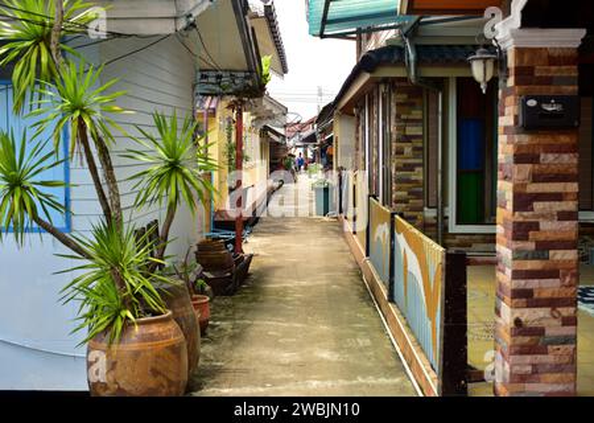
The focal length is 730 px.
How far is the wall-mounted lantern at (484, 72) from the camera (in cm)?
551.2
